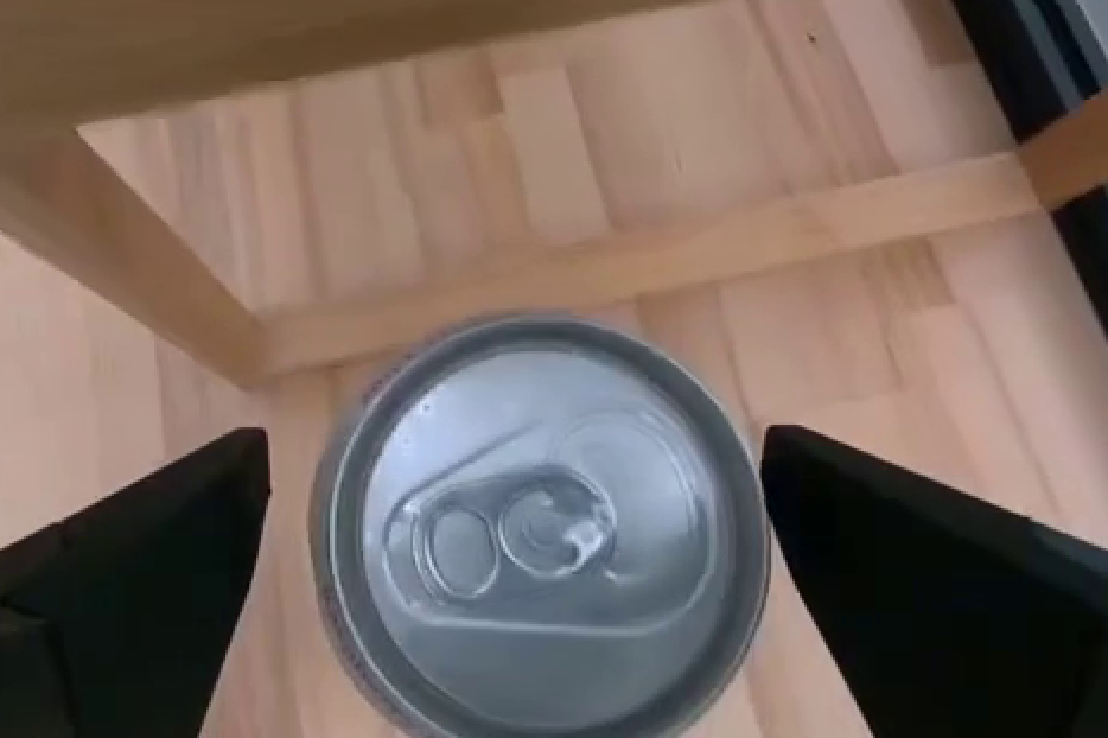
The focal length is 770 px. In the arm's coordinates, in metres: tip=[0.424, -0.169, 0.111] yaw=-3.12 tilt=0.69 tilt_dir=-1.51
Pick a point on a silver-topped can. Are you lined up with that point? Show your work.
Silver-topped can: pixel (539, 532)
Spot straight below the gripper: (526, 451)
Gap right in the picture ≈ 0.001 m
Gap up in the picture ≈ -0.011 m
Picture right, in the arm's axes = (cos(yaw), sin(yaw)) = (cos(-3.12), sin(-3.12)) = (-1.000, -0.022)
Picture up, in the arm's axes = (-sin(yaw), cos(yaw)) = (0.022, -1.000)
Move = gap right * picture right + gap up * picture up = 0.001 * (-1.000, -0.022) + (-0.011) * (0.022, -1.000) = (-0.001, 0.011) m
New position = tip + move = (0.424, -0.169) + (-0.001, 0.011) = (0.423, -0.158) m
Length of the move = sqrt((-0.001)^2 + 0.011^2) = 0.011 m
Lined up (within 0.02 m)? 0.011 < 0.02, so yes
